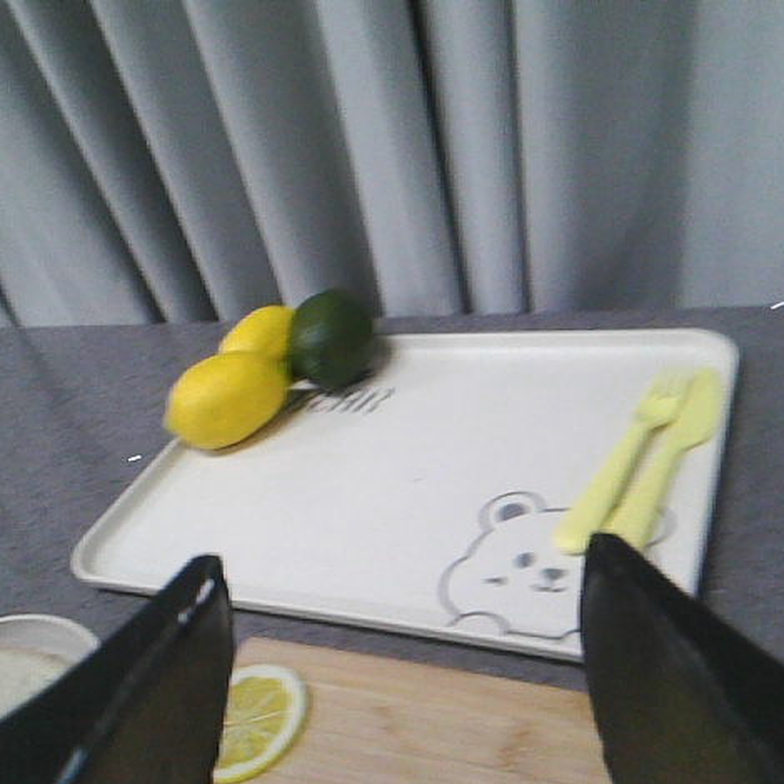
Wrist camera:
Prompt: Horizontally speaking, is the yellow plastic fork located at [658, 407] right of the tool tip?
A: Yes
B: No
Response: A: Yes

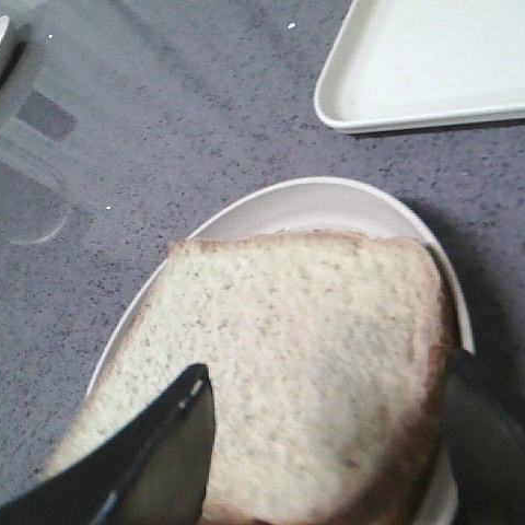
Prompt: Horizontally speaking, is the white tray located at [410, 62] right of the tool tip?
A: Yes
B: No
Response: A: Yes

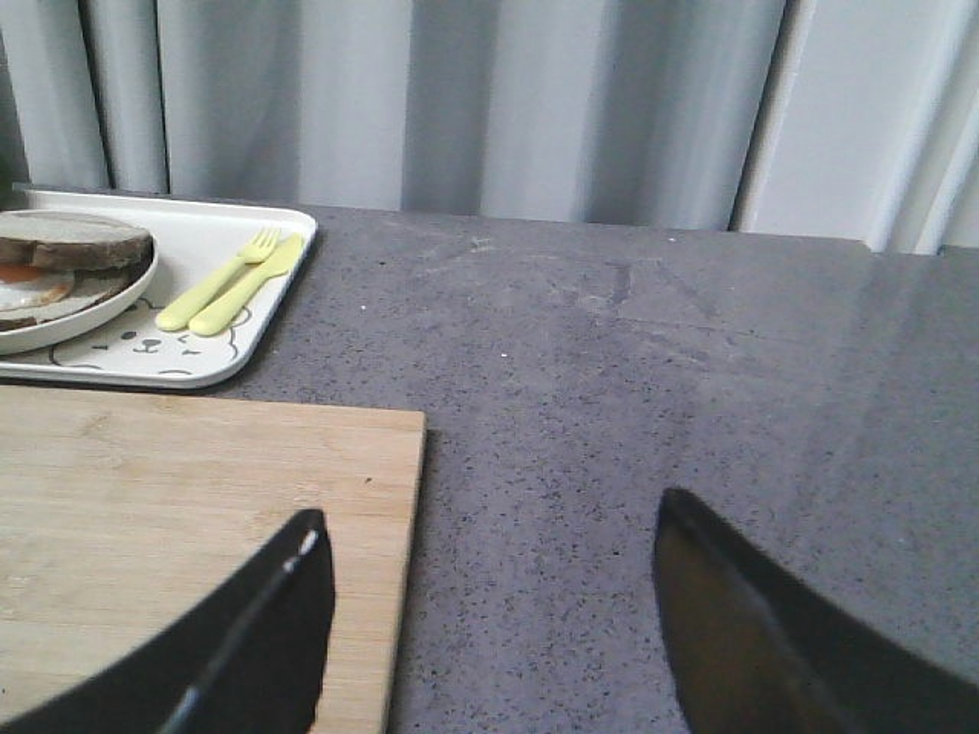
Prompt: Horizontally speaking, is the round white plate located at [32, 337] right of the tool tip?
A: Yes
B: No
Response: B: No

